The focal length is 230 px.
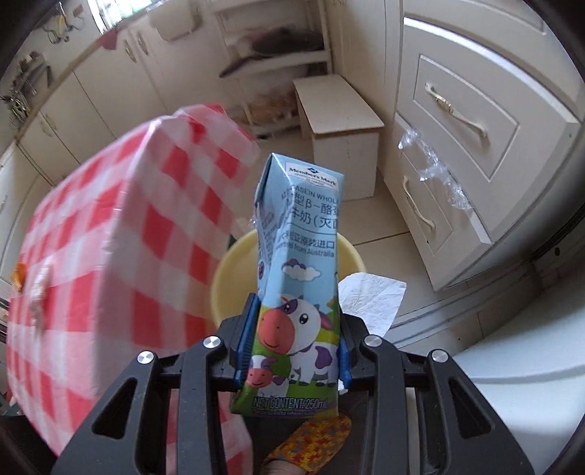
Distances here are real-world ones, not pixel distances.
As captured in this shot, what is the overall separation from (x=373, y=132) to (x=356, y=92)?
0.196 m

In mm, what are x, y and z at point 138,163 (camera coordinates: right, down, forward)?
(-186, -98, 211)

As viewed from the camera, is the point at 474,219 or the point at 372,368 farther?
the point at 474,219

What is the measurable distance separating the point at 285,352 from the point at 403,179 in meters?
0.464

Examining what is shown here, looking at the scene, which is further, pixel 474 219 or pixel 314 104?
pixel 314 104

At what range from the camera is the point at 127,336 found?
0.509 feet

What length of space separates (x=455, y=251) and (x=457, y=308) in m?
0.254

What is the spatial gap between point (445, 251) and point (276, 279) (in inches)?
15.36

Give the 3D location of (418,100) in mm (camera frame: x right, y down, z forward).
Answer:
(222, -255, 288)

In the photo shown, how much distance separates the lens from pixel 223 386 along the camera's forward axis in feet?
0.213

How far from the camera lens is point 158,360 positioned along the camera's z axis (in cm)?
6.4

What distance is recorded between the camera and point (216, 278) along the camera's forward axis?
0.310m

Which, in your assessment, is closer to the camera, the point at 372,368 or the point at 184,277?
the point at 372,368

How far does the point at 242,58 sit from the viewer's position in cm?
55.3

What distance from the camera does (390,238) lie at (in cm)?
57.5

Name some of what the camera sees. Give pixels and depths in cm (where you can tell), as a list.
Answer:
- plastic wrap (435, 172): 30.4 cm
- yellow bin (227, 278): 33.0 cm
- white appliance (512, 384)
- small white stool (340, 128): 43.5 cm
- light blue milk carton (296, 278): 8.6 cm
- white tissue (369, 296)

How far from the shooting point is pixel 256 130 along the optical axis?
2.633 feet

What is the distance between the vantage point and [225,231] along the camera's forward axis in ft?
1.392
